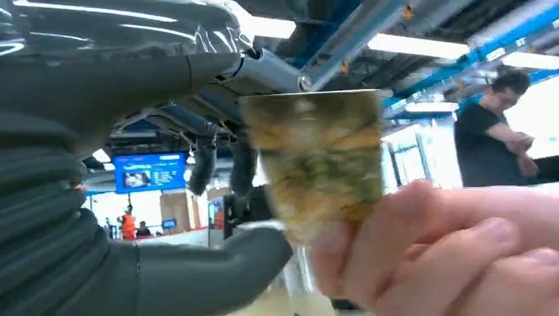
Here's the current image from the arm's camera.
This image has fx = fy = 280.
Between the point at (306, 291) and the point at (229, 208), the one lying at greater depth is the point at (229, 208).
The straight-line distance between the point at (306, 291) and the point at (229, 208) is 14 inches.
